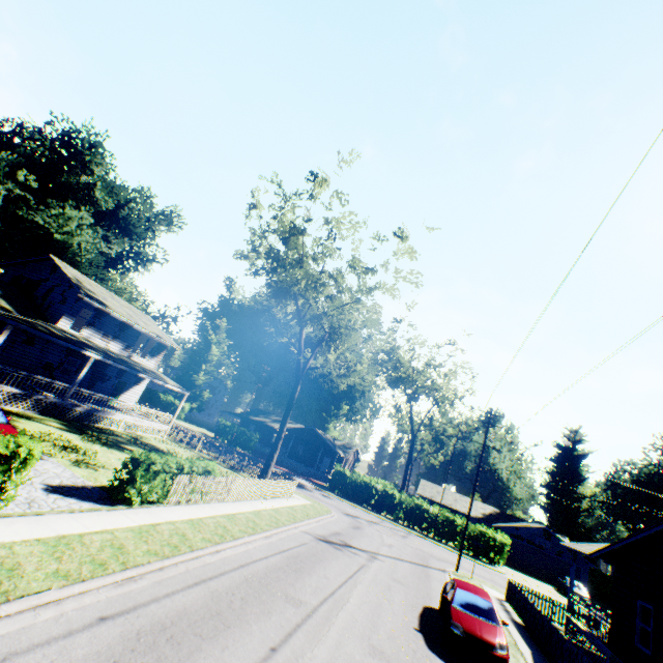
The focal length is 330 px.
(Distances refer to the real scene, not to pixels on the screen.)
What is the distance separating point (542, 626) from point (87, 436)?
2522 centimetres

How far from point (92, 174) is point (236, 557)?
46.7 m

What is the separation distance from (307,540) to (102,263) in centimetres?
3972

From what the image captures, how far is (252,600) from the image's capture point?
9.13 m

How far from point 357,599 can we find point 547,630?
933 cm

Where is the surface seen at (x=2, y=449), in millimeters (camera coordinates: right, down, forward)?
(-7720, 2760, 7781)

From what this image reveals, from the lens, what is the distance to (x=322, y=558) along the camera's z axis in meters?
14.9

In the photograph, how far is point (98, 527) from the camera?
31.0ft

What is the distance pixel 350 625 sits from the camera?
996 centimetres

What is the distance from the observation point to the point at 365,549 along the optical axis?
19531 millimetres

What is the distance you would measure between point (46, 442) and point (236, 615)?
1313 cm

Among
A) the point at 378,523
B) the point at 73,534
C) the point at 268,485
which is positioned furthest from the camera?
the point at 378,523

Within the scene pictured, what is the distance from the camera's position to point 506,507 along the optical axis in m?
79.9

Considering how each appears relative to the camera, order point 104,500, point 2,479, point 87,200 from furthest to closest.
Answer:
point 87,200
point 104,500
point 2,479

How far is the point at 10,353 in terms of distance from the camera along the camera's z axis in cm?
2208

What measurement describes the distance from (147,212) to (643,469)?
8435 cm

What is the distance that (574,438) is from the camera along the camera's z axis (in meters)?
60.7

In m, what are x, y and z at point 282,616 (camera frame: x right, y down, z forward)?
(-1.32, 7.67, 8.91)

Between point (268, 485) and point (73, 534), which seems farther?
point (268, 485)

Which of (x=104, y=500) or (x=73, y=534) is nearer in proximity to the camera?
(x=73, y=534)

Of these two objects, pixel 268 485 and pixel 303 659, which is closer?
pixel 303 659

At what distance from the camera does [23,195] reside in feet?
117

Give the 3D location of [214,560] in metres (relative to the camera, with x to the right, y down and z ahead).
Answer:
(-3.71, 7.31, 10.56)
